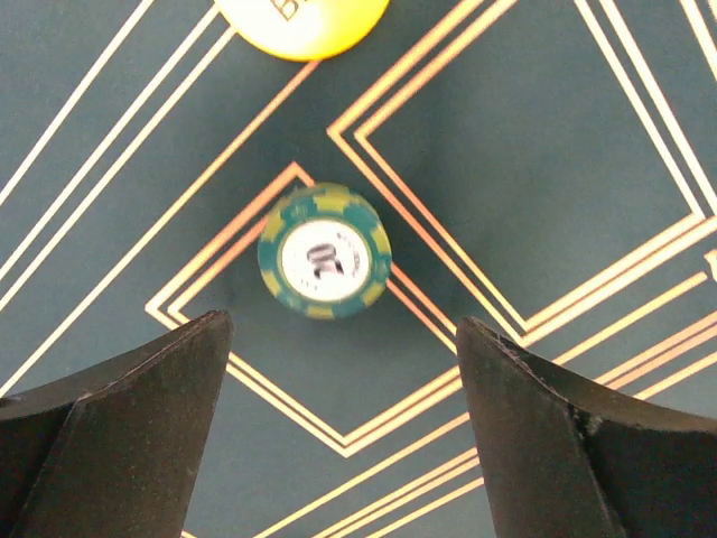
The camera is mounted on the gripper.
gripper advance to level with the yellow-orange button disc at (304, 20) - 40 mm
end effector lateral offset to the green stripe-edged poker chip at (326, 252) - left by 4 mm
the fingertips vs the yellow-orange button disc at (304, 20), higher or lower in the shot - lower
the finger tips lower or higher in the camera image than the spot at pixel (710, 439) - higher
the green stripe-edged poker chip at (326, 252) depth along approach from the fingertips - 5 mm
